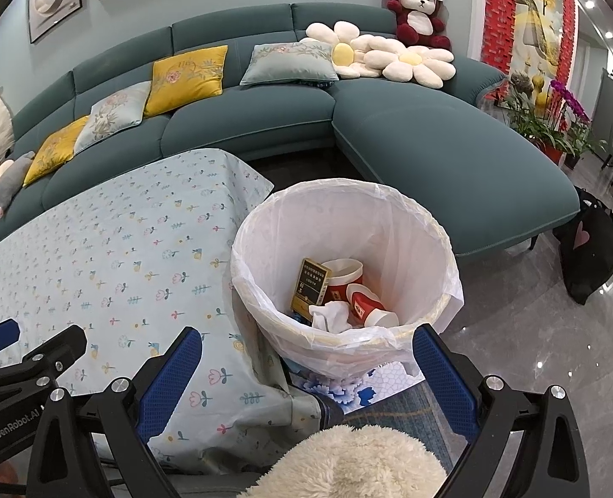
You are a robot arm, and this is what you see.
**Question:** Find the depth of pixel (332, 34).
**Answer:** 111.0 centimeters

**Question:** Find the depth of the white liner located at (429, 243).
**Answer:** 30.6 centimeters

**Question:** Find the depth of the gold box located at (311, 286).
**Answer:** 42.6 centimeters

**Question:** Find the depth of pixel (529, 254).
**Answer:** 84.3 centimeters

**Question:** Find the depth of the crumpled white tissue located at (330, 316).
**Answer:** 36.9 centimeters

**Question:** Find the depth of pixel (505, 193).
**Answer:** 48.6 centimeters

